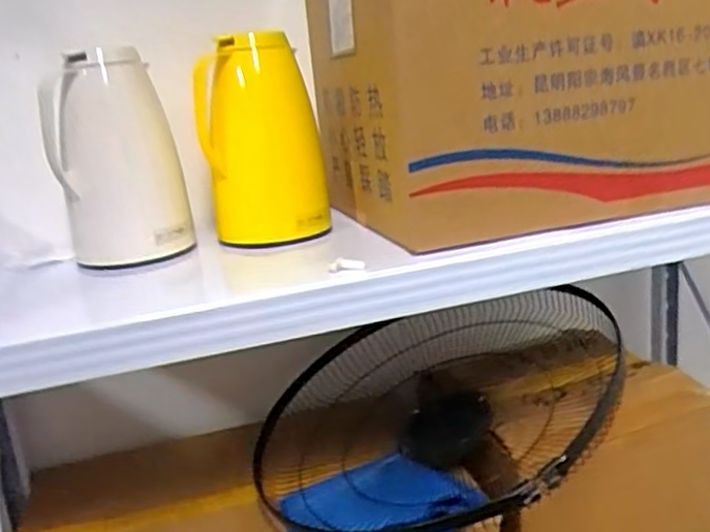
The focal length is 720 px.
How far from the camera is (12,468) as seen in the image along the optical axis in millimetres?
1072

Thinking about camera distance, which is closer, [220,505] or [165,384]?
[220,505]

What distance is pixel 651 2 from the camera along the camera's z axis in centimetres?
77.8

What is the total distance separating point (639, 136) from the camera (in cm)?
81.3

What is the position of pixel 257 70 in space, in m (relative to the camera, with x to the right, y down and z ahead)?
(-0.124, -0.249, 0.912)

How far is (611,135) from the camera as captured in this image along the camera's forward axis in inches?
31.59

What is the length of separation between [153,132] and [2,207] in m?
0.288

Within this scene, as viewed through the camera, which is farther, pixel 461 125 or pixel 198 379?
pixel 198 379

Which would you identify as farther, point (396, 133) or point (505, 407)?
point (505, 407)

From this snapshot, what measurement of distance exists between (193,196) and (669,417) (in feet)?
2.236

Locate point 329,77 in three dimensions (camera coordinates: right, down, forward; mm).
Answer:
(-36, -261, 991)

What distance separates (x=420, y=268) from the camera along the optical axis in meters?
0.754

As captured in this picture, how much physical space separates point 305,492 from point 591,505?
0.363 meters

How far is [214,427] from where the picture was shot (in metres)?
1.178

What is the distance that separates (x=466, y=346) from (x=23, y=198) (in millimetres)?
707

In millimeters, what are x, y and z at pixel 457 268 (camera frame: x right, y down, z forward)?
(109, 2, 762)

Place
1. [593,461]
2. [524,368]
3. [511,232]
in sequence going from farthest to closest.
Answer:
1. [524,368]
2. [593,461]
3. [511,232]

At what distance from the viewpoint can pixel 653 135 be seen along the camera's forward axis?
81.7cm

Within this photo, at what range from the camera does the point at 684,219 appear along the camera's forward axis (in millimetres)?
849

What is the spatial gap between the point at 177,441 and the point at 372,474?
398mm

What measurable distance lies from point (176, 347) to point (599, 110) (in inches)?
20.25

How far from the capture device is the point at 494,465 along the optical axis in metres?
0.861

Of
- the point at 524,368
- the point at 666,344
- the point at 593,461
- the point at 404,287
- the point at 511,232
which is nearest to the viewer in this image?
the point at 404,287
